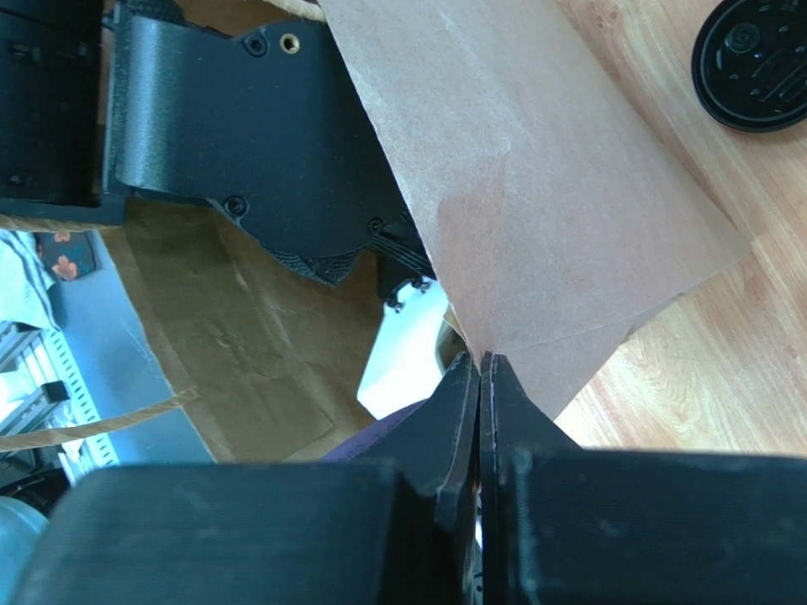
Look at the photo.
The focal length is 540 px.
Side offset from my fingertips to the black lid, in inches?
7.4 right

How far does the TCP still need to travel forward to reach the level of the black lid, in inches? Just the number.
10.1

